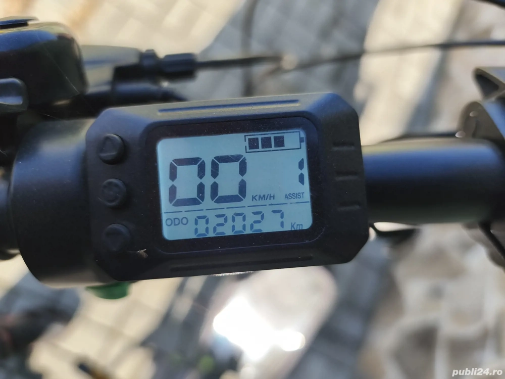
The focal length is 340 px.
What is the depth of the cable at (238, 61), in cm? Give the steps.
Edge pixels: (195, 65), (282, 58)
Actual span ≈ 4.1 cm
Span in the image = √((282 - 195)² + (65 - 58)²) = 87 px
Distance from the camera = focal length · actual span / span in the image = 340 · 4.1 / 87 = 16.0 cm
